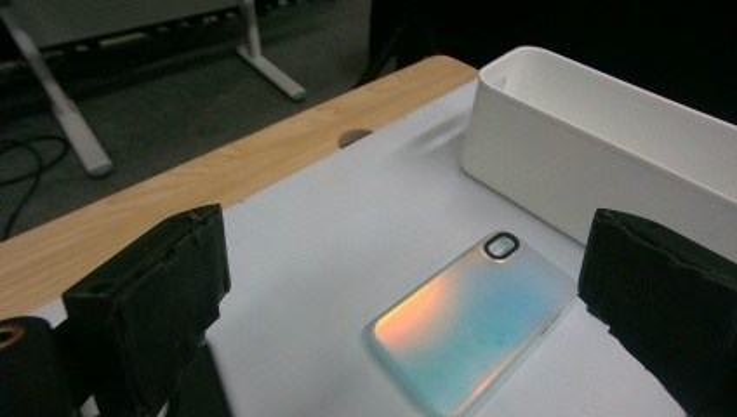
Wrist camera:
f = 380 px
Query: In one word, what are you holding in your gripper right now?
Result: Nothing
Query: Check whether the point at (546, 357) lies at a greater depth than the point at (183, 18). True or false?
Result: False.
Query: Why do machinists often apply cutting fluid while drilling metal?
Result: It cools and lubricates the drill bit so that it cuts more cleanly and lasts longer.
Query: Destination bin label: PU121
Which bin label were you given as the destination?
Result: The destination bin label is PU121.
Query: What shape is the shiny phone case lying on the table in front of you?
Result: A rectangle with rounded corners
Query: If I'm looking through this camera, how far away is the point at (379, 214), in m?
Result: I'd say 0.315 m.
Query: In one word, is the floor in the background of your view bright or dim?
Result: Dim
